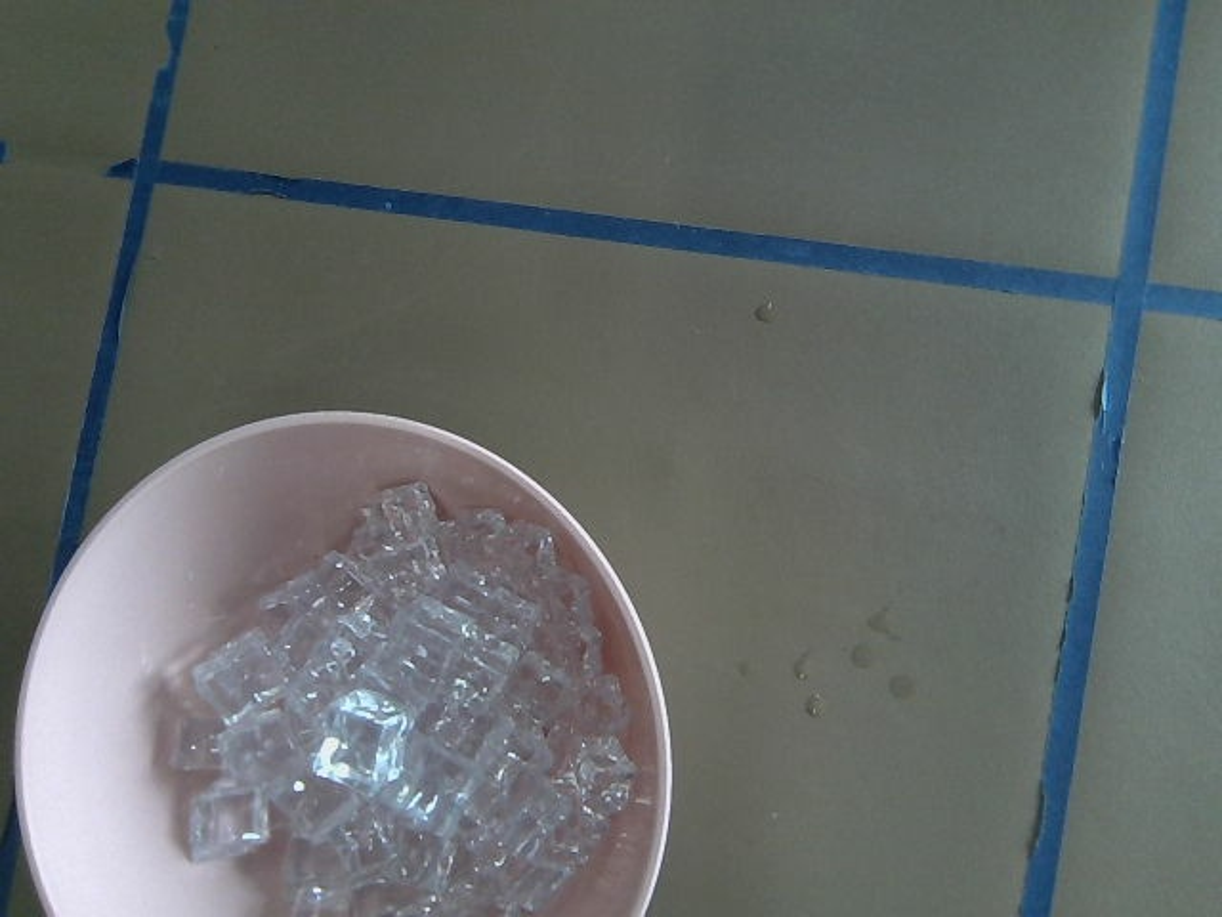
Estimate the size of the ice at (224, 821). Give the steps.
Real span ≈ 2.7 cm
Edge pixels: (189, 821), (266, 821)
Apparent span = 266 − 189 = 77 px
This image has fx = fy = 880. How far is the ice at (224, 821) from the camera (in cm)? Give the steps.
Depth = focal length × real span / apparent span = 880 × 2.7 / 77 = 30.9 cm
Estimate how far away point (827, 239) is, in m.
0.341
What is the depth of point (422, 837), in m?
0.304
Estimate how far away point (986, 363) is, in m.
0.330
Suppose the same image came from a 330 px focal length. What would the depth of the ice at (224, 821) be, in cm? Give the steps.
Depth = focal length × real span / apparent span = 330 × 2.7 / 77 = 11.6 cm
